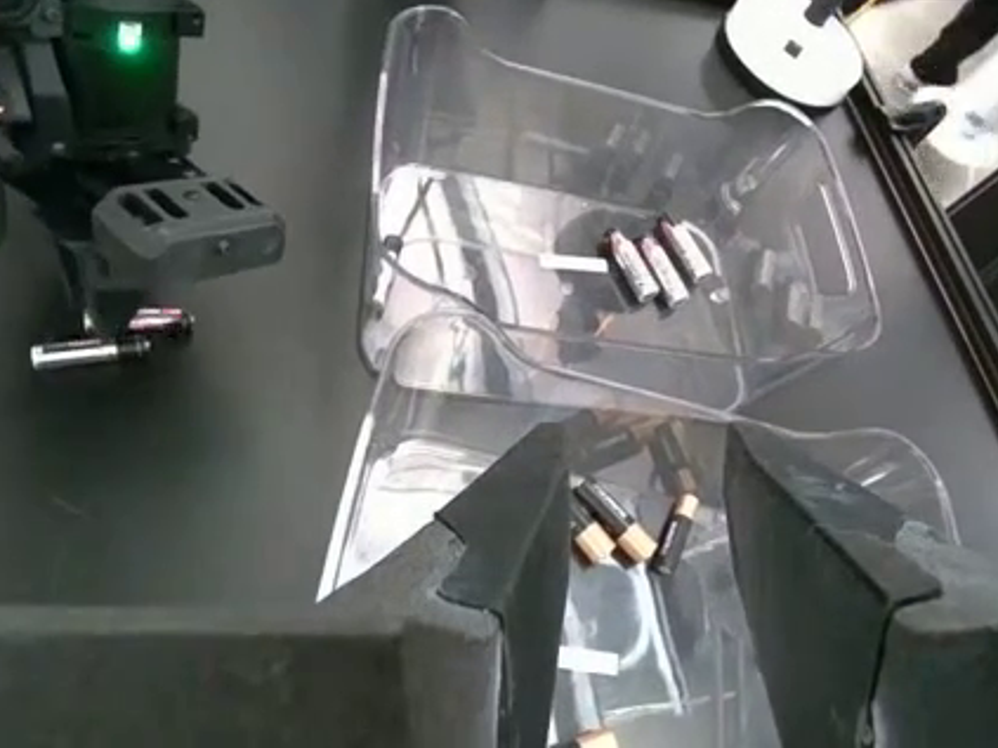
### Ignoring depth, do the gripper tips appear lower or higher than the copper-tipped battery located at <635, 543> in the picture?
higher

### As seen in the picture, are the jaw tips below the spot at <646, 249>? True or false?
true

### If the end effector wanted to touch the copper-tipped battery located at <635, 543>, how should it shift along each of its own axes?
right 1.9 cm, down 16.8 cm, forward 20.6 cm

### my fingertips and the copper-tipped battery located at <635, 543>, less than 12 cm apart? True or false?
false

